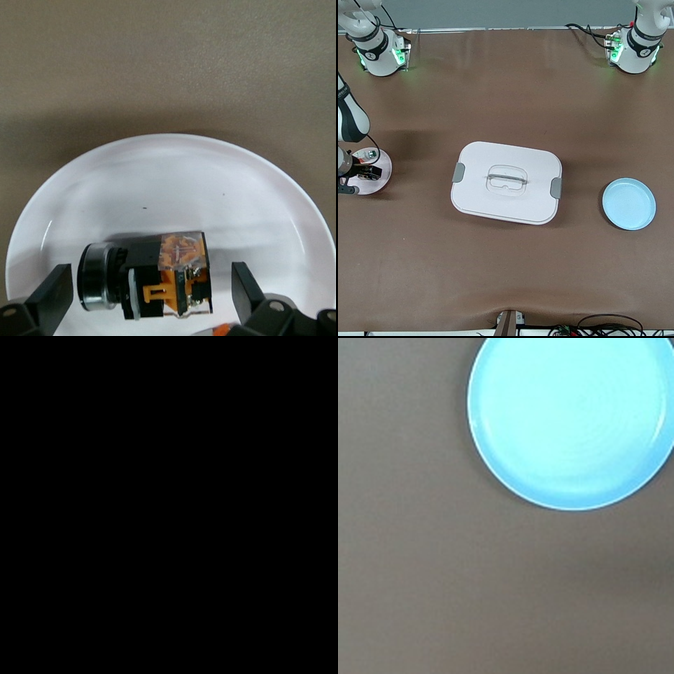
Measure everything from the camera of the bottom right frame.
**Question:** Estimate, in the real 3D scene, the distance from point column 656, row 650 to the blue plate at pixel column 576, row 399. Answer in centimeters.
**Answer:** 25.3

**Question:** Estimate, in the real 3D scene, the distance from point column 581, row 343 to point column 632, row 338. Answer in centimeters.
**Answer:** 4.4

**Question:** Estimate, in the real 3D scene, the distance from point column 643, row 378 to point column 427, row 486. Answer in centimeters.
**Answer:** 21.5

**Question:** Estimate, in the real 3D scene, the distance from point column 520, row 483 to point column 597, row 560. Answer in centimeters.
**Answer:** 10.5

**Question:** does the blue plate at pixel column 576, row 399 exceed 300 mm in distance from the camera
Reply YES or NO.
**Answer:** YES

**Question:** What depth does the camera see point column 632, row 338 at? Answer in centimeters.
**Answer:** 55.4

